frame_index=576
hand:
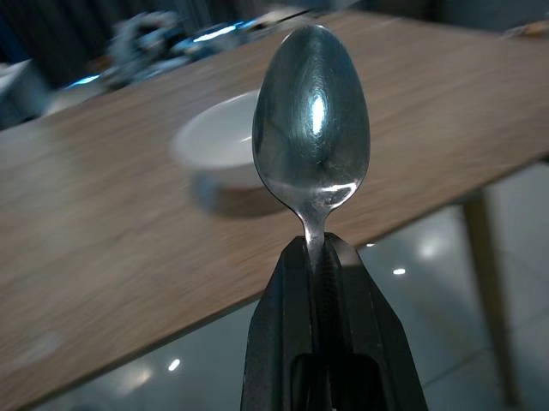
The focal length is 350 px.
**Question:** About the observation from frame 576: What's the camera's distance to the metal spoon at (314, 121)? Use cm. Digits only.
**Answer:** 12.1

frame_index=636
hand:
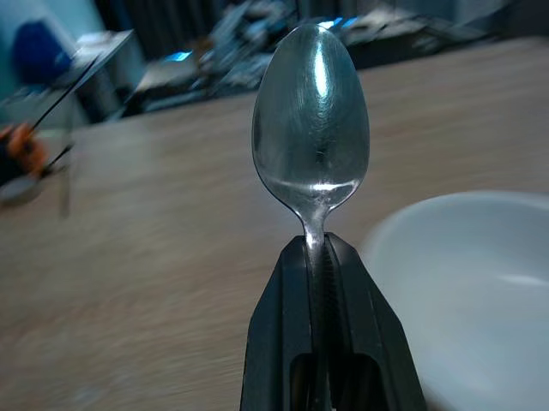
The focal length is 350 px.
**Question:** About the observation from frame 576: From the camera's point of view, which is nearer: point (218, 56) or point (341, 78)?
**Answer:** point (341, 78)

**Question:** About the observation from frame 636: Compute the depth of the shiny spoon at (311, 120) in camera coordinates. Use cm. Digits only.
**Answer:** 12.2

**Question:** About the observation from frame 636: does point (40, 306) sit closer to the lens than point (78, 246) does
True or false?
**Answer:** True.

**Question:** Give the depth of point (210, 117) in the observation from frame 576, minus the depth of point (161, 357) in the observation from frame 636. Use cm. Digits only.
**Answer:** 13.5

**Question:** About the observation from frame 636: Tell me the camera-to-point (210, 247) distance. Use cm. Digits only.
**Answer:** 31.4

